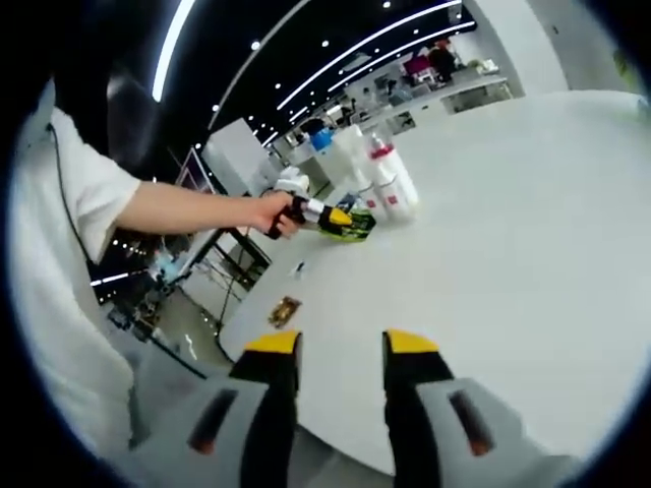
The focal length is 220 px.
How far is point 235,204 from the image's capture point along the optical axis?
0.377 metres

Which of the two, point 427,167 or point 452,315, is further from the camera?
point 427,167

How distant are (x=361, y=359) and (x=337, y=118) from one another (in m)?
5.601

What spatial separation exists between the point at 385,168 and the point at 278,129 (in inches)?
212.60

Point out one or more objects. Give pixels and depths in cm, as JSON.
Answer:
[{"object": "white table", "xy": [509, 254], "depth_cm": 18.7}]

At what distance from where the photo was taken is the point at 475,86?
4.795 feet

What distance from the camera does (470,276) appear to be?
20.5cm

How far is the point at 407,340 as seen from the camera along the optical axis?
9.3 cm

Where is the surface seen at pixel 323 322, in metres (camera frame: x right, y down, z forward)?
(-0.021, 0.120, 0.284)

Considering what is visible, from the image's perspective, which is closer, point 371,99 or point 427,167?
point 427,167

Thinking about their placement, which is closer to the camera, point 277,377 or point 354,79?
point 277,377

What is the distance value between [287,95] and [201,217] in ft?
18.188

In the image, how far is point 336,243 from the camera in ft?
1.457

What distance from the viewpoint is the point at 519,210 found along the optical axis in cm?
21.5

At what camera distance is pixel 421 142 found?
0.676 metres

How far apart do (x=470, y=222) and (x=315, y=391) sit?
0.302m

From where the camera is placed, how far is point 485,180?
309mm

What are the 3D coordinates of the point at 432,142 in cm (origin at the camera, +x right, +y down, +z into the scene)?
(31.4, -31.9, 61.4)
